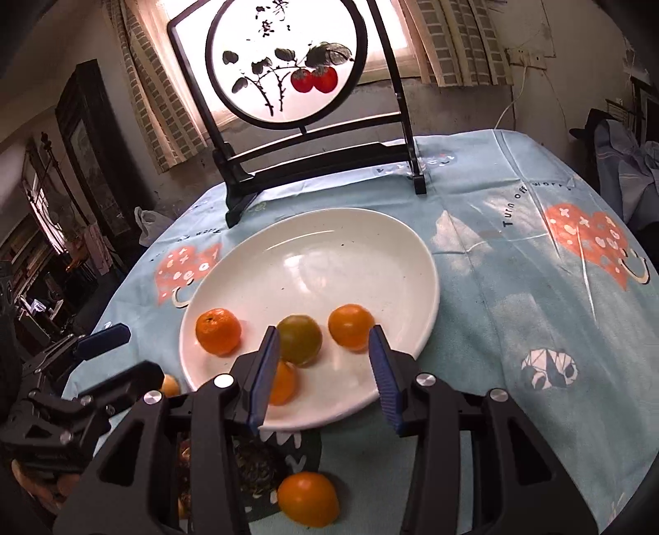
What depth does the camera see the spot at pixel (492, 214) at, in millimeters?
about 249 mm
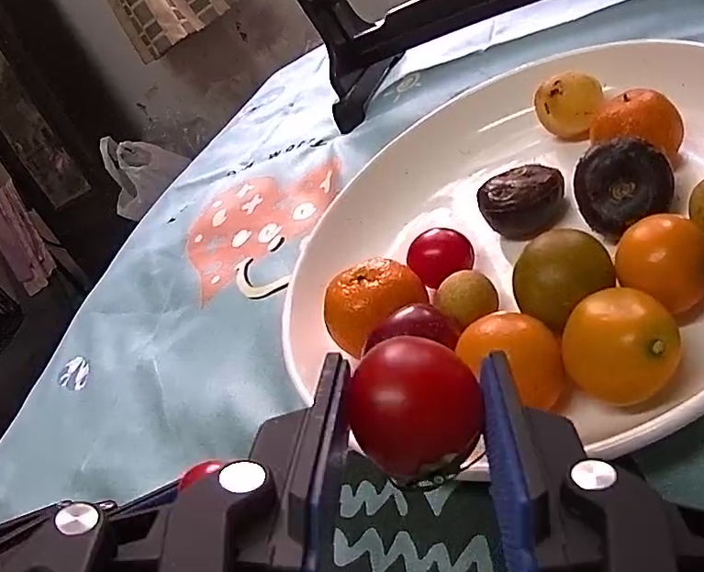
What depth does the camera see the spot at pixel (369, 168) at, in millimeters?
about 332 mm
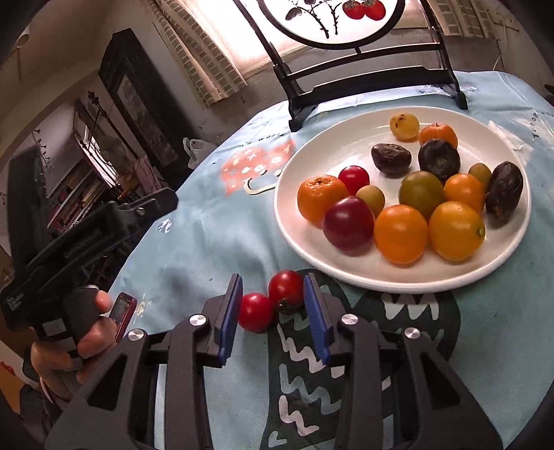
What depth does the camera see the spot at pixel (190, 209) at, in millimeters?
about 372 mm
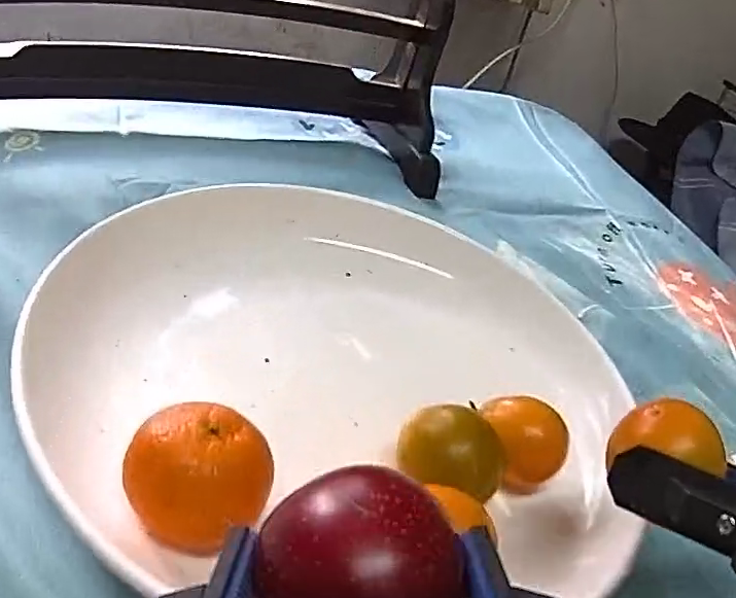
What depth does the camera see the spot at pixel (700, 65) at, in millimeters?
about 1308 mm
